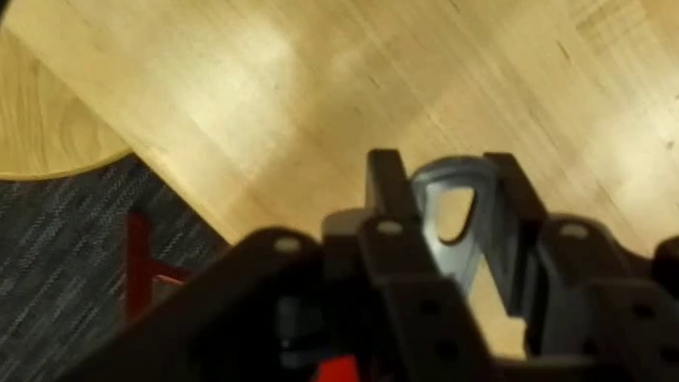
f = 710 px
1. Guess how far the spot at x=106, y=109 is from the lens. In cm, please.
26.1 centimeters
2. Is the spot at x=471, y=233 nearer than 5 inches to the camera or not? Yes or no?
no
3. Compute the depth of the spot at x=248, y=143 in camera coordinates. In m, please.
0.275 meters
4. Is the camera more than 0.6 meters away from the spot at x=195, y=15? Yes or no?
no
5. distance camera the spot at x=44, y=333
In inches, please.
58.3 inches
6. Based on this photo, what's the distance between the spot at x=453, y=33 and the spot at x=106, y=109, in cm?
13.3 centimeters
